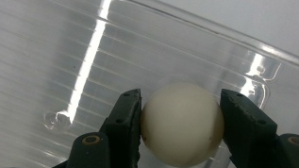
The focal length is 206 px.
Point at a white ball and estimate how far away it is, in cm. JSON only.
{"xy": [182, 123], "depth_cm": 7.6}
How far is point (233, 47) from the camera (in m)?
0.138
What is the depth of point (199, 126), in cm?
7.7
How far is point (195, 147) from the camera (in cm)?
7.6
